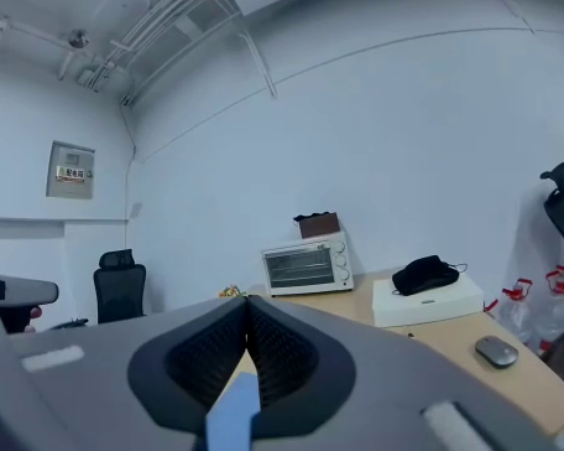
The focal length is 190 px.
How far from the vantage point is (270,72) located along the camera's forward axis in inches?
45.19

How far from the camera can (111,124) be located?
4.621 ft

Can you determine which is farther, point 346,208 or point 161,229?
point 161,229

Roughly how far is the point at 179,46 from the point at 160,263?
7.800ft

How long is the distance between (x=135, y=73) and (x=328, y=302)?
2805 mm

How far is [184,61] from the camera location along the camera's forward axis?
1.38 m

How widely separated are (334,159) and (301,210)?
1.181ft

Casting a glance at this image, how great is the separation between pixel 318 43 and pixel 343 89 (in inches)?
18.37

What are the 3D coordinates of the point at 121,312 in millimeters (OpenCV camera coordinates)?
(-1283, 768, 1152)

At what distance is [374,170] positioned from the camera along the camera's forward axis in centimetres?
99.3

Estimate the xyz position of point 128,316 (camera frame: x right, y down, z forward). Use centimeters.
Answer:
(-122.1, 79.0, 116.0)

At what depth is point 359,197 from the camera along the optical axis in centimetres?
103.0

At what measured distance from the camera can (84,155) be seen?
1155mm

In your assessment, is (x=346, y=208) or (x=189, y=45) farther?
(x=189, y=45)

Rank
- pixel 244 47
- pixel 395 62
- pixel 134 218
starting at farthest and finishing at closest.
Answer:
pixel 134 218, pixel 244 47, pixel 395 62

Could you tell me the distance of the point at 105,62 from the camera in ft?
3.09

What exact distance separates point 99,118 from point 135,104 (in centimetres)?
51.9

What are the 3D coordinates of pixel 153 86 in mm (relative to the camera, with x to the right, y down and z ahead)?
(-1442, -1615, 1507)

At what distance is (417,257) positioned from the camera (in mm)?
945

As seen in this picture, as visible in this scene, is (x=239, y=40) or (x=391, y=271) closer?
(x=391, y=271)

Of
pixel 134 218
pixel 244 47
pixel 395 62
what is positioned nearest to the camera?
pixel 395 62

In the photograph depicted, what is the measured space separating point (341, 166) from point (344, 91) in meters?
0.50

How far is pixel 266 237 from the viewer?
1.22m
